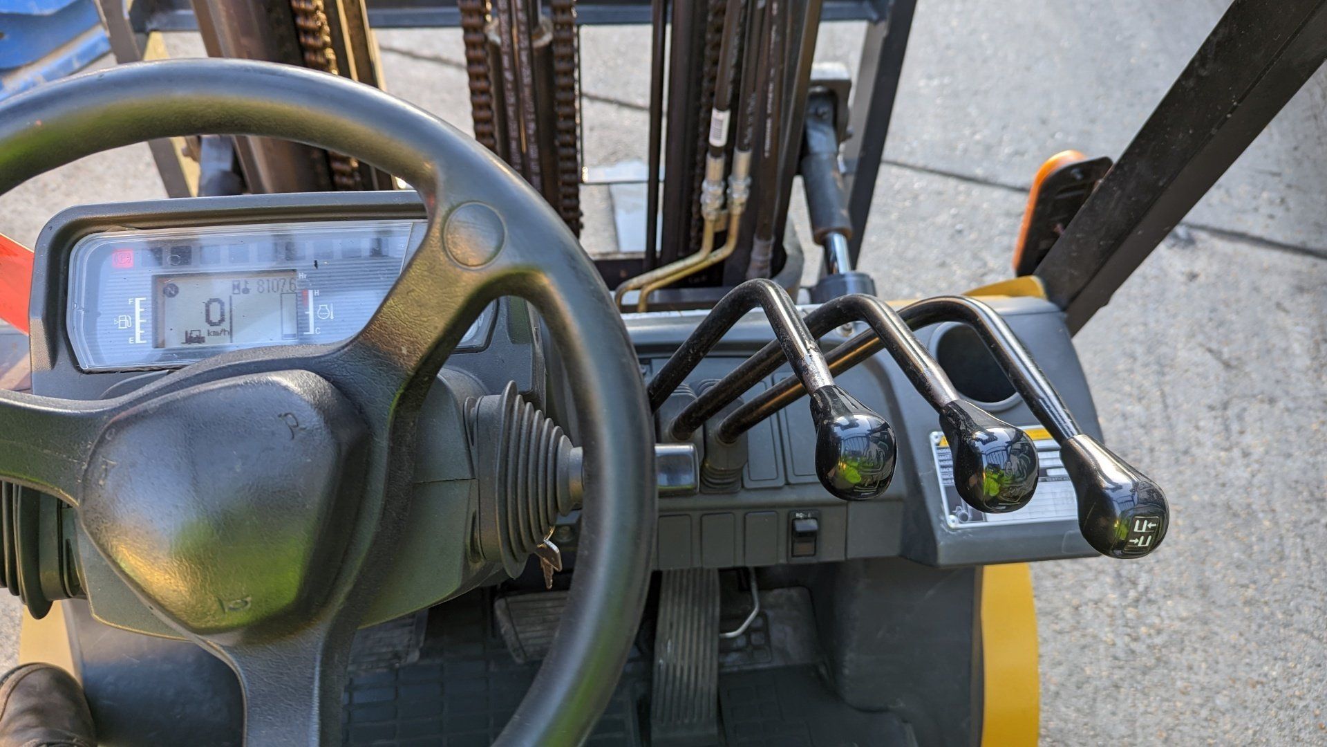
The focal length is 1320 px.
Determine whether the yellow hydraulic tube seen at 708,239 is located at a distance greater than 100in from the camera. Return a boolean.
false
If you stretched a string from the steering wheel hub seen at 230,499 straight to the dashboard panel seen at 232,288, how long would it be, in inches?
About 10.4in, straight-line.
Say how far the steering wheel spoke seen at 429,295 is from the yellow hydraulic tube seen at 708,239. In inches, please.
It's about 27.7in.
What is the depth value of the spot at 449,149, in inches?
The camera is 24.9in from the spot at 449,149.
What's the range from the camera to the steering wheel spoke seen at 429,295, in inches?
It's 25.1in away.
